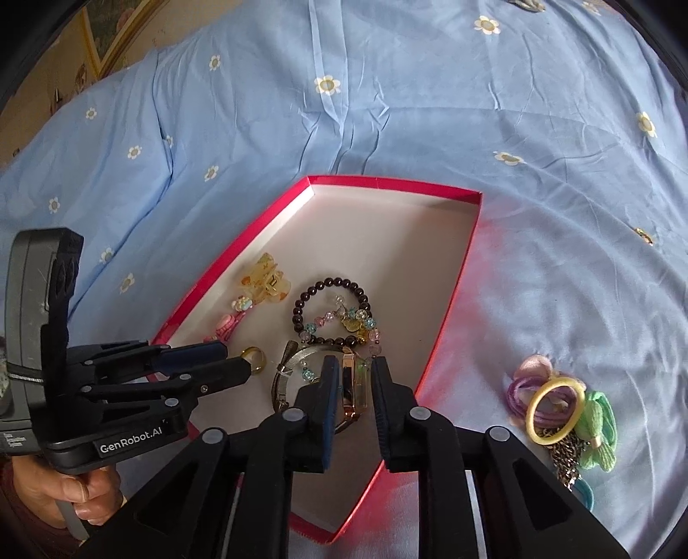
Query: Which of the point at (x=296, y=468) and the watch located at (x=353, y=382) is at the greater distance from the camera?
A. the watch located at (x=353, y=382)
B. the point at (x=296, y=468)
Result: A. the watch located at (x=353, y=382)
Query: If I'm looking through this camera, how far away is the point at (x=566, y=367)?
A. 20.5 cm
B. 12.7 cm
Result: B. 12.7 cm
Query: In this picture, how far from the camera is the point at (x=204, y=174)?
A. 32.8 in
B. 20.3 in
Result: B. 20.3 in
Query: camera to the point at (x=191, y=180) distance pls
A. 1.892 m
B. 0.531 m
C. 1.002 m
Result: B. 0.531 m
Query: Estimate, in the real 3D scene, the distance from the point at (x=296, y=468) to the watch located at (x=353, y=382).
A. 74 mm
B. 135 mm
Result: A. 74 mm
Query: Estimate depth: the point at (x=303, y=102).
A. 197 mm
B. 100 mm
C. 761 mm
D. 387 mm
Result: D. 387 mm
